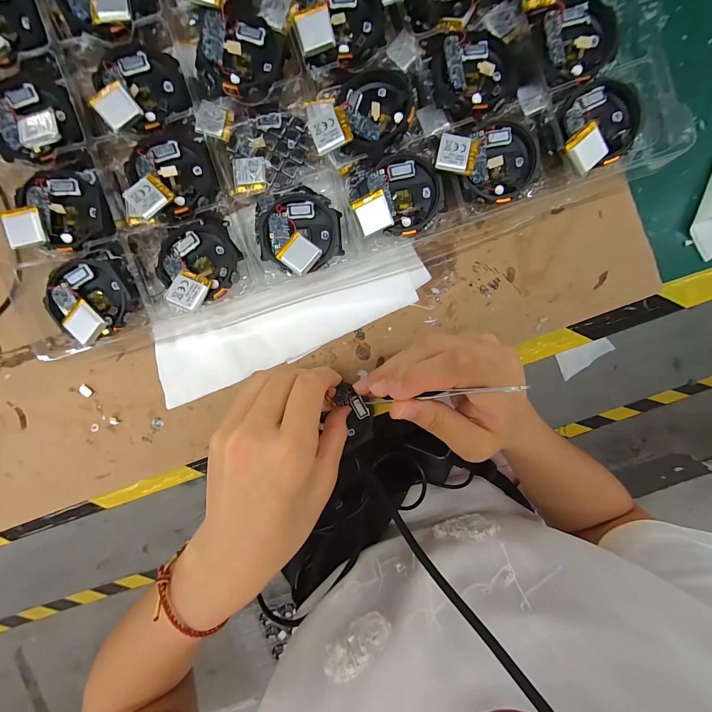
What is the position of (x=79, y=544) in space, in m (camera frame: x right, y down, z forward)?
(-0.928, 0.634, 1.077)

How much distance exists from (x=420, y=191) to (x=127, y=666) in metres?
0.392

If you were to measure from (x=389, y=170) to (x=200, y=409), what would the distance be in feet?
0.710

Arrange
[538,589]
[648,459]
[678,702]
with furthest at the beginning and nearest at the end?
1. [648,459]
2. [538,589]
3. [678,702]

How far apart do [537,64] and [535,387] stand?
1.032 metres

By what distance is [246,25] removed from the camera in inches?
8.01

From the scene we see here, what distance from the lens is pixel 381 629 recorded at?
211 millimetres

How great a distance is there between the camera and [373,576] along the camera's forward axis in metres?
0.282

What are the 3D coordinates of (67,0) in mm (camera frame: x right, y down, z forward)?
(-176, -216, 195)

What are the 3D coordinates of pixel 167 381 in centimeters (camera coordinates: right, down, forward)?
(-14.2, 1.9, 24.0)

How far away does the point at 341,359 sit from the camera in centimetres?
24.4

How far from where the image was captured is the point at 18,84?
202 millimetres

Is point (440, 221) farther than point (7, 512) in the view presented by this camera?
No

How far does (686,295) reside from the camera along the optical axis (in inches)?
9.66

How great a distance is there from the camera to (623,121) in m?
0.205

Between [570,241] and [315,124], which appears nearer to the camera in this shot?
[315,124]

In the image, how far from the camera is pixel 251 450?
15.6cm

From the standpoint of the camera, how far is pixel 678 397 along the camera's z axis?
3.517 ft

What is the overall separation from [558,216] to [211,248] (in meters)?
0.254

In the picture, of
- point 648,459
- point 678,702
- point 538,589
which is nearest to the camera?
point 678,702

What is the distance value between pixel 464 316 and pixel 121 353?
10.22 inches

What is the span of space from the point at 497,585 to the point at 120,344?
0.332 metres

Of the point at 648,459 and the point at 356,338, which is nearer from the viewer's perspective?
the point at 356,338
